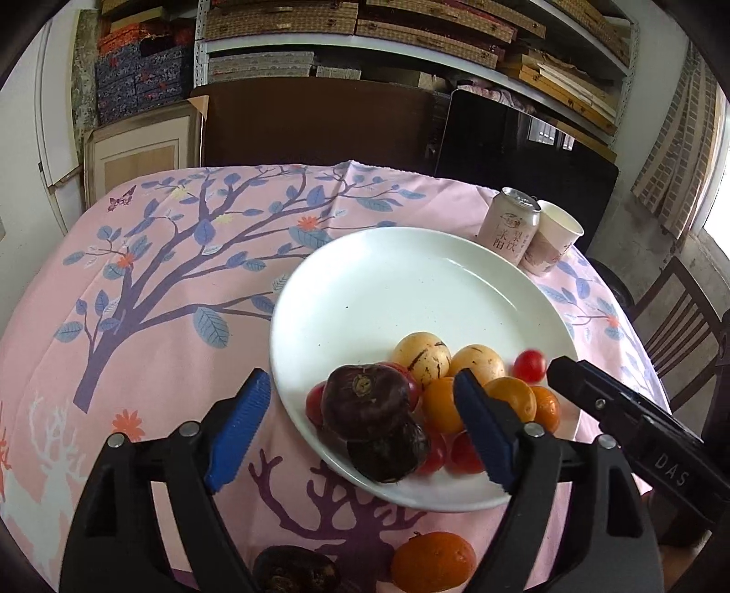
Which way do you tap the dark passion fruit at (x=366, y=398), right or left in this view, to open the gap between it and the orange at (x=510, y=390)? left
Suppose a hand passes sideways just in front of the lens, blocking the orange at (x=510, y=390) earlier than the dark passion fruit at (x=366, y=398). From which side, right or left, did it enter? right
